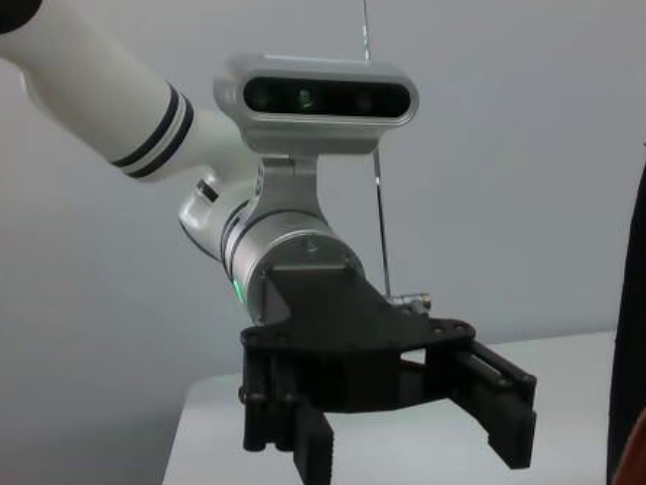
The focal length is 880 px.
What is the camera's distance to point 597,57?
80.5 cm

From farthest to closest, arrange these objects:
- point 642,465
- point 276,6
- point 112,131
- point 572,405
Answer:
point 276,6
point 572,405
point 112,131
point 642,465

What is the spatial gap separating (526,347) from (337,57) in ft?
1.043

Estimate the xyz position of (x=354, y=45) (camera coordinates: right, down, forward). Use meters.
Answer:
(0.029, -0.177, 0.796)

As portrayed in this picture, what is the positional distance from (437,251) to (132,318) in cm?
29.2

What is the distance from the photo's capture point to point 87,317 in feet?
2.702

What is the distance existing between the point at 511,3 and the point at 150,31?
324 millimetres

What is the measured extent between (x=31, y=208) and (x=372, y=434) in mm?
387

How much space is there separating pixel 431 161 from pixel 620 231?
0.629 ft

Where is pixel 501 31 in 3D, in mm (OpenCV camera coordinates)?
(162, -191, 799)

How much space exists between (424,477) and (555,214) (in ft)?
1.164

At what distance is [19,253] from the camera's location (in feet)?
2.671

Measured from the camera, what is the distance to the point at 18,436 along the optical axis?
0.836 metres

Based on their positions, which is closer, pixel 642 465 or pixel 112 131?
pixel 642 465

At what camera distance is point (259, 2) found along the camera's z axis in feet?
2.588

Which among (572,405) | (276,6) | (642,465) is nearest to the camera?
(642,465)

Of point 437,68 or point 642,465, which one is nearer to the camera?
point 642,465

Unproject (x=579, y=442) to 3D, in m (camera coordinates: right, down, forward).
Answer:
(0.169, 0.132, 0.574)

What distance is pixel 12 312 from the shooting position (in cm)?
82.1

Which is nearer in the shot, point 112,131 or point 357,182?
point 112,131

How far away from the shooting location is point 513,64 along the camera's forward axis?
2.636ft

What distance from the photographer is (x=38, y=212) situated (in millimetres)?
810

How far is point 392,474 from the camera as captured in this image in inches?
22.16
